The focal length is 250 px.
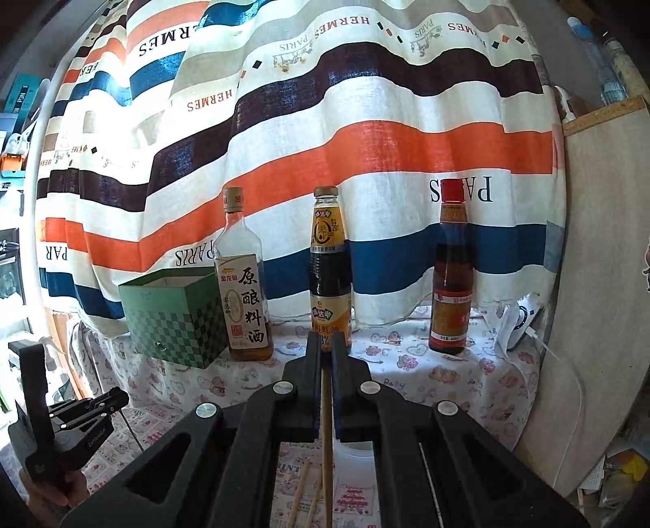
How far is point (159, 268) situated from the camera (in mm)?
429

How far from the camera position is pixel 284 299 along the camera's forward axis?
0.40 metres

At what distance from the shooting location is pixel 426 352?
345 millimetres

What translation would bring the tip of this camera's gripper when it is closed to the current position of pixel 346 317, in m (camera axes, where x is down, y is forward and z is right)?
(0.025, 0.217, 0.028)

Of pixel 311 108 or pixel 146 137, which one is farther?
pixel 146 137

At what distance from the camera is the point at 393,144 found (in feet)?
0.85

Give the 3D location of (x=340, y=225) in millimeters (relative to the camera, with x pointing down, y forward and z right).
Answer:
(-64, 325, 20)

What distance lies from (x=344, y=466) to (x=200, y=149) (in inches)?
20.59

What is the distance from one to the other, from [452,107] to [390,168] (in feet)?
0.52

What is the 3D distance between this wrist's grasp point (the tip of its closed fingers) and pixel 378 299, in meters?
0.18

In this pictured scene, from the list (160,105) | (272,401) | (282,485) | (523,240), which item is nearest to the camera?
(272,401)

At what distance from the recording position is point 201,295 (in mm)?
334

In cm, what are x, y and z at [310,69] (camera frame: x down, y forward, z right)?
(-30.6, 28.1, -2.2)

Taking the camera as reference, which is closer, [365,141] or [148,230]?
[365,141]

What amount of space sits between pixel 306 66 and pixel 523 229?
0.41 metres

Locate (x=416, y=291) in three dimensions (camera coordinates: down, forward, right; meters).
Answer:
(0.024, 0.322, 0.123)

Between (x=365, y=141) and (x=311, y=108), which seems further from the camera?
(x=311, y=108)

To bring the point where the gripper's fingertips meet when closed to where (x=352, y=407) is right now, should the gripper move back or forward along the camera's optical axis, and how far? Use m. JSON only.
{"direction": "back", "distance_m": 0.058}

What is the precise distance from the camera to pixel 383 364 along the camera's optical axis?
1.096 ft

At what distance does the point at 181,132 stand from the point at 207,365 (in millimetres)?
378

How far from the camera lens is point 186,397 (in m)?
0.37

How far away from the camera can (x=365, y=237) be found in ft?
0.93

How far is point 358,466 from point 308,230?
33.1 centimetres

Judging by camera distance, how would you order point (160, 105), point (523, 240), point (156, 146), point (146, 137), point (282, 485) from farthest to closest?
point (146, 137) > point (160, 105) > point (156, 146) > point (523, 240) > point (282, 485)

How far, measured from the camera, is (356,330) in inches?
16.70

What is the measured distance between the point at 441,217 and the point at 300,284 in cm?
23.4

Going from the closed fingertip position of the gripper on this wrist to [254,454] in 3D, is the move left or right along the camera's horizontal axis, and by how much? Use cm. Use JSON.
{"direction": "left", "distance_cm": 1.8}
